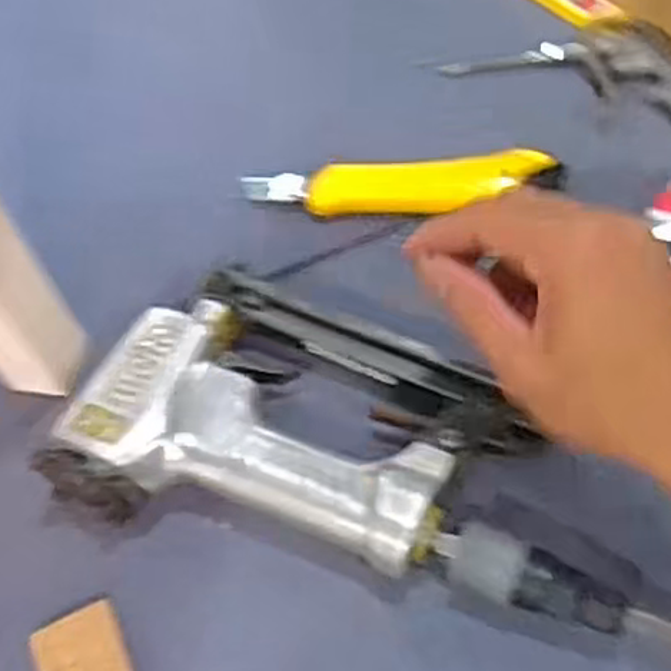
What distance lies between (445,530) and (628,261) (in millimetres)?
145

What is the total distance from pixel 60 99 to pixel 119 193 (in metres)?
0.092

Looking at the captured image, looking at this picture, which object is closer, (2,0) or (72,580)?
(72,580)

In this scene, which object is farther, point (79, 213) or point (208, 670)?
point (79, 213)

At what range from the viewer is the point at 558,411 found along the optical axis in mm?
349

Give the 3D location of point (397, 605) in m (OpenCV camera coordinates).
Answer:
(0.027, 0.115, 0.435)

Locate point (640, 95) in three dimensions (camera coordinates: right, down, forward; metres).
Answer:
(0.180, -0.142, 0.556)

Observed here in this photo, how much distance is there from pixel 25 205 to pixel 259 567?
25.6 centimetres

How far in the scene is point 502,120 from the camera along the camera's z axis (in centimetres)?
57.4

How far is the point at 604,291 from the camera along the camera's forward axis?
13.10 inches

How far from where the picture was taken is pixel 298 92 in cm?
62.2

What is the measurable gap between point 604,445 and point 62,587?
25.3 cm

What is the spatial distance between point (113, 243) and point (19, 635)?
0.210 metres

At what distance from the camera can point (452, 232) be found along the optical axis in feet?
1.267

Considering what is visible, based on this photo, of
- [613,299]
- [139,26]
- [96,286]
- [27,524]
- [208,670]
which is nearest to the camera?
[613,299]

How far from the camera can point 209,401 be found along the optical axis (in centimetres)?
46.7

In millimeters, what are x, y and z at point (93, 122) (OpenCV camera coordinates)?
(-150, -134, 620)

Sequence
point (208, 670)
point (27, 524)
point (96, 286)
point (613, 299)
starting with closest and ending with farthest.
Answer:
point (613, 299) → point (208, 670) → point (27, 524) → point (96, 286)

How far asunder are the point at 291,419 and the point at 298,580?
0.236 ft

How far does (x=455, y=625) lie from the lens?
428 mm

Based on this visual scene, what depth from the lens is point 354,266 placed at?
0.528 metres

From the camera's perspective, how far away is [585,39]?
1.912ft

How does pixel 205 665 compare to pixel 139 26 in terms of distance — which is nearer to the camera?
pixel 205 665
